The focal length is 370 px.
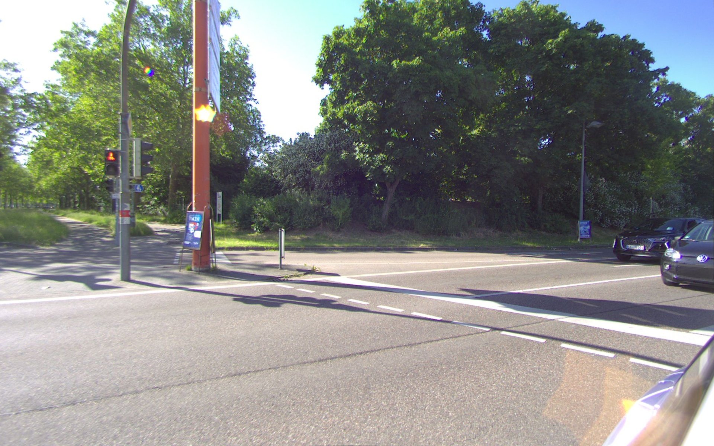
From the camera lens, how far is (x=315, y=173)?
1939 cm

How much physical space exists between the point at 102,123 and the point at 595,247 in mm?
29876

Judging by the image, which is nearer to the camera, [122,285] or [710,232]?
[122,285]

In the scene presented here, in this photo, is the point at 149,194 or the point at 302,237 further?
the point at 149,194

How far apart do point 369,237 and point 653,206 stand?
24740 mm

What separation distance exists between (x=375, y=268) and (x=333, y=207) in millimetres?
8898

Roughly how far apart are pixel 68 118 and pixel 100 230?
7993 mm

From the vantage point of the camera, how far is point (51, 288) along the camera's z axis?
7315 mm

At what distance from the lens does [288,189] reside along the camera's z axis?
2182 cm

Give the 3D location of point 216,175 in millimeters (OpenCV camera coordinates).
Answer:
(-12717, -3940, 34707)

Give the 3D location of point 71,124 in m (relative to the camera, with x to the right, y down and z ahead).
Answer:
(-17.70, -5.74, 23.32)

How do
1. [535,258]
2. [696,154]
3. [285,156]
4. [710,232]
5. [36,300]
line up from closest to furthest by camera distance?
[36,300] → [710,232] → [535,258] → [285,156] → [696,154]

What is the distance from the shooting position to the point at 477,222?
815 inches

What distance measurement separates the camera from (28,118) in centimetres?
2419

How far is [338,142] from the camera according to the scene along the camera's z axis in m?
21.6

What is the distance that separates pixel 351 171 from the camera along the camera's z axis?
21.0m

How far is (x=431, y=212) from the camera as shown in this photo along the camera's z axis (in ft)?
65.0

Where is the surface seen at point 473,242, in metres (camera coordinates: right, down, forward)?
(5.59, 1.05, 17.08)

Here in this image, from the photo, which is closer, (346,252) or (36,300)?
(36,300)

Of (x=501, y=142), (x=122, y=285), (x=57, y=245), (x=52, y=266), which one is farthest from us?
(x=501, y=142)

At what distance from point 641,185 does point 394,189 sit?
20810 millimetres

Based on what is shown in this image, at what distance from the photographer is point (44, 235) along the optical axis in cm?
1741

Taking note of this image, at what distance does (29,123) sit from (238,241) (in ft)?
60.3
